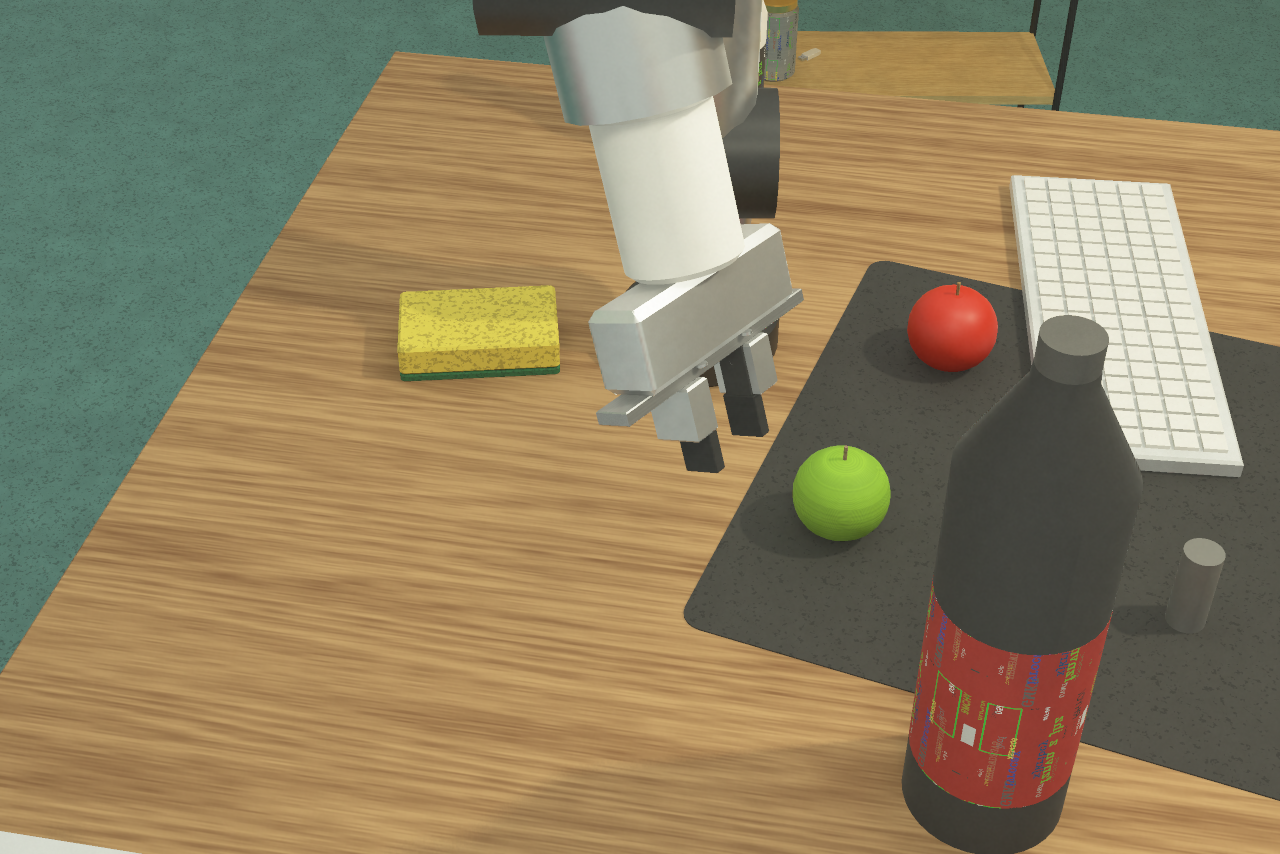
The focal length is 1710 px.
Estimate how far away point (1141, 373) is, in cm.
120.6
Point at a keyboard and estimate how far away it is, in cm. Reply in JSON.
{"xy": [1142, 308], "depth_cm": 127.3}
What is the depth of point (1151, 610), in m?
1.050
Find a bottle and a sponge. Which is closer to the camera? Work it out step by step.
Bottle: at (1021, 600), depth ≈ 79.1 cm
Sponge: at (478, 333), depth ≈ 122.3 cm
Comparison: 79.1 < 122.3
Closer: bottle
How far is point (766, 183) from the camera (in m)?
1.126
